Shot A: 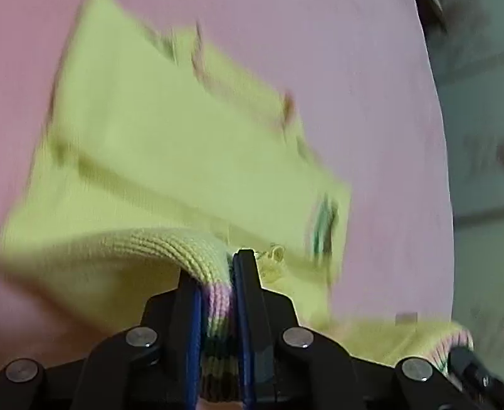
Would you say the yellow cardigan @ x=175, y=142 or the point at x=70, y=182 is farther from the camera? the yellow cardigan @ x=175, y=142
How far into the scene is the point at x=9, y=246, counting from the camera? about 6.8 in
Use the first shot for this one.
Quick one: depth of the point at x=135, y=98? about 9.8 in
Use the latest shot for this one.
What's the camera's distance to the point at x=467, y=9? about 63.6 in
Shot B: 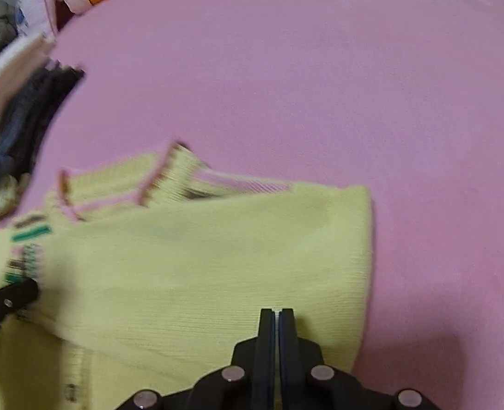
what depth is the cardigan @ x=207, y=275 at about 5.8 in
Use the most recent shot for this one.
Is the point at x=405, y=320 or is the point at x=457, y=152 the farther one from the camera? the point at x=457, y=152
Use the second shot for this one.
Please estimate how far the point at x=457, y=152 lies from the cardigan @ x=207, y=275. about 7.1 in
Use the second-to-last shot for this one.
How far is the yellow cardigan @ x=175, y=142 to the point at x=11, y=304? about 6.2 in
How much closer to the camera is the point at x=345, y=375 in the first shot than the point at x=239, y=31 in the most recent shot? 9.0 in
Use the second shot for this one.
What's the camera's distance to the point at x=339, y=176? about 6.4 in
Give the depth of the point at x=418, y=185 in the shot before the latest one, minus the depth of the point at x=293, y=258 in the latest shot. 19.8 in
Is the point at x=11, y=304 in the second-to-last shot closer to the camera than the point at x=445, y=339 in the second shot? no
